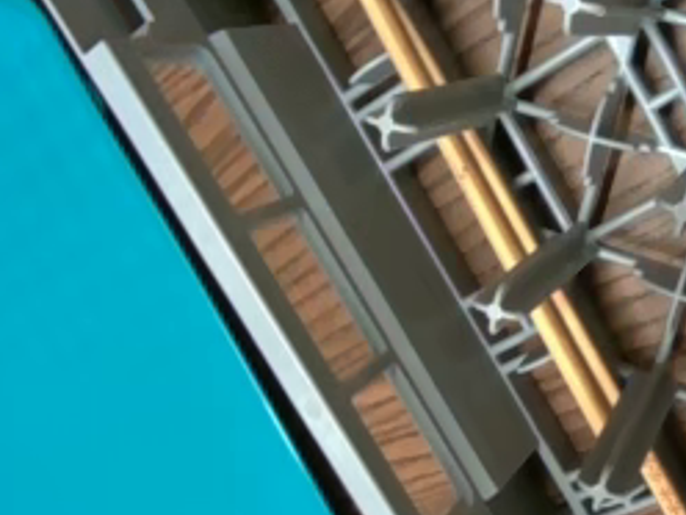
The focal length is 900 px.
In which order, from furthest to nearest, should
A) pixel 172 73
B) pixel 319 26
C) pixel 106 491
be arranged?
1. pixel 106 491
2. pixel 172 73
3. pixel 319 26

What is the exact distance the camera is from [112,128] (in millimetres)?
377

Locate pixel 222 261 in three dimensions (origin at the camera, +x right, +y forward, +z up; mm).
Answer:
(-29, 241, -2)

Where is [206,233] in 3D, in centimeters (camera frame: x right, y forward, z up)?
(-3.3, 24.2, 0.5)

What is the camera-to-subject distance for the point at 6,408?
449 mm

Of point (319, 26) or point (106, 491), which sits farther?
point (106, 491)

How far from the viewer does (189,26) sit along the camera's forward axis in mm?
271

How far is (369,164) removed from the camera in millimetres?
302

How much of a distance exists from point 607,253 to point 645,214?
0.68 inches

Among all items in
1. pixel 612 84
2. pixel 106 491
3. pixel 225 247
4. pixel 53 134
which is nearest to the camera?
pixel 225 247

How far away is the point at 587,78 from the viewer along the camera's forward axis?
27.1 centimetres

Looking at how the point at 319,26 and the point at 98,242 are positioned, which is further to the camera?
the point at 98,242

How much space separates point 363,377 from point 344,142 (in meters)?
0.081

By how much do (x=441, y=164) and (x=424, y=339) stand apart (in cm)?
6.7

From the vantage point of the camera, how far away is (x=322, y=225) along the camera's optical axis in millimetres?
273

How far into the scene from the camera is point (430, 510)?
1.154 feet

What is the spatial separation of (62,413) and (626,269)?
27.2 cm

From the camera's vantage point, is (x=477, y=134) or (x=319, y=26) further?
(x=319, y=26)

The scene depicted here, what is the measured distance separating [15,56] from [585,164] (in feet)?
0.773

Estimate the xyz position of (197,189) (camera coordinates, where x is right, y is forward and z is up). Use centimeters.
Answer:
(-3.5, 24.0, 1.6)

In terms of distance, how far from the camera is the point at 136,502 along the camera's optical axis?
426mm

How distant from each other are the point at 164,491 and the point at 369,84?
0.214 m

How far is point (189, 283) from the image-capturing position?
0.380 m
